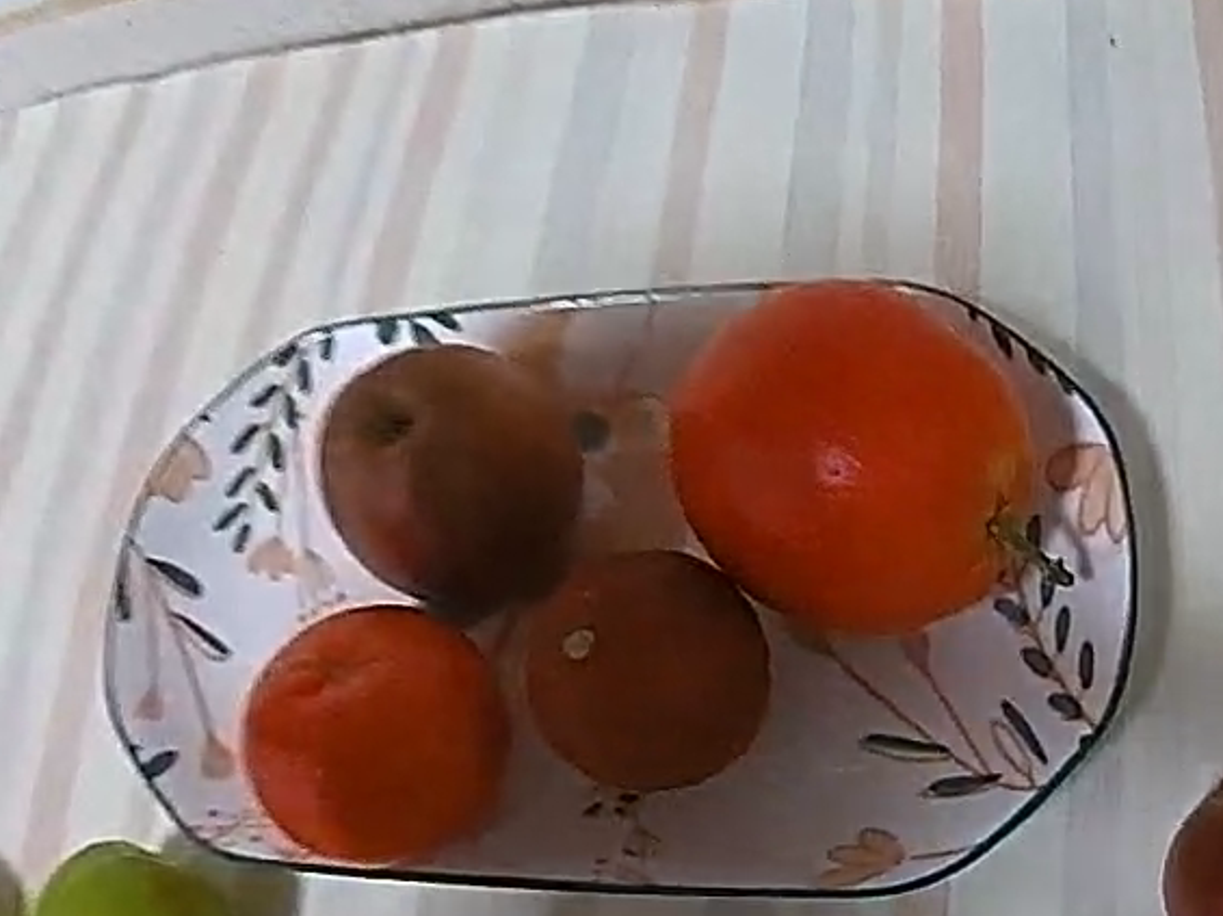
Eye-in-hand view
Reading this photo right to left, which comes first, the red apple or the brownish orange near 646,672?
the brownish orange

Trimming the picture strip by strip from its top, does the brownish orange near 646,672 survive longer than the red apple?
yes

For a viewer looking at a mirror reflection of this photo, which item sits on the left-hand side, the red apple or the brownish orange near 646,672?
the brownish orange

